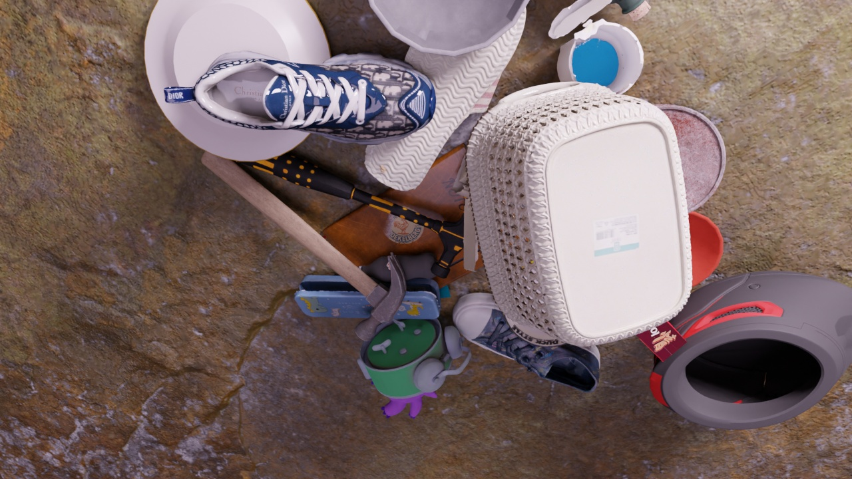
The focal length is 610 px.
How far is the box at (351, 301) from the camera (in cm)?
86.3
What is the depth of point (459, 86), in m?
0.684
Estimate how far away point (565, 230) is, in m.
0.504
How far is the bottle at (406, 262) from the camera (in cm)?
83.2
